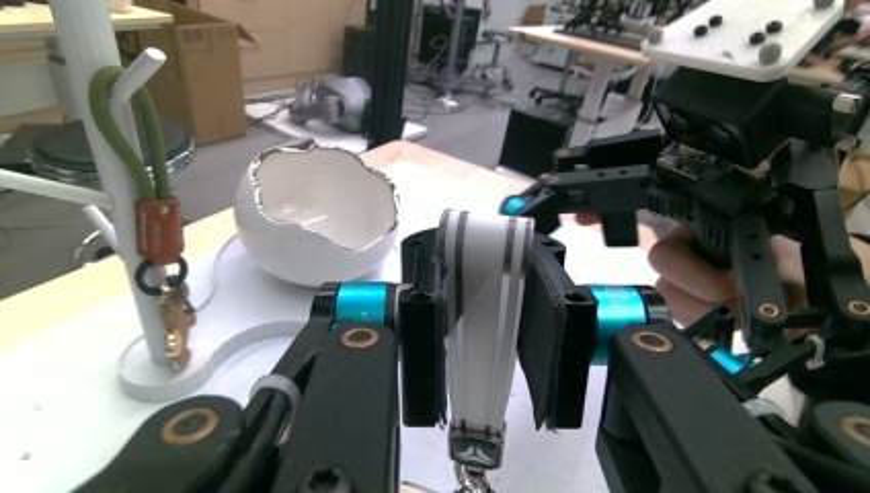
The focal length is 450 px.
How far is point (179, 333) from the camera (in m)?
0.28
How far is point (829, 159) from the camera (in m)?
0.17
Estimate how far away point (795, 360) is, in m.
0.14
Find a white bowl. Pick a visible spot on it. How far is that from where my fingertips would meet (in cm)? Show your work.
Where the fingertips would meet: pixel (473, 275), depth ~ 11.4 cm
White bowl: pixel (314, 200), depth ~ 41.5 cm
Ahead = object depth - fingertip depth = 41.5 - 11.4 = 30.1 cm
Right of the fingertips ~ -12.2 cm
Down from the fingertips ~ -5.0 cm
Total distance = sqrt(ahead**2 + right**2 + down**2) = sqrt(30.1**2 + (-12.2)**2 + (-5.0)**2) = 32.9 cm
